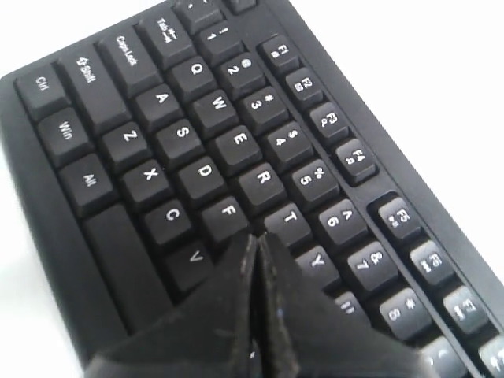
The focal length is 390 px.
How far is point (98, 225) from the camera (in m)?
0.14
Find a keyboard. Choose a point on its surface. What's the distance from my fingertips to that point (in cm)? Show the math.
Where the fingertips would meet: pixel (256, 281), depth ≈ 12.0 cm
Keyboard: pixel (201, 121), depth ≈ 15.7 cm
Ahead = object depth - fingertip depth = 15.7 - 12.0 = 3.7 cm
Right of the fingertips ≈ -2.2 cm
Down from the fingertips ≈ -5.4 cm
Distance = √(ahead² + right² + down²) = √(3.7² + (-2.2)² + (-5.4)²) = 6.9 cm
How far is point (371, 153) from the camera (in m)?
0.15
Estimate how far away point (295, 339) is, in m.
0.06
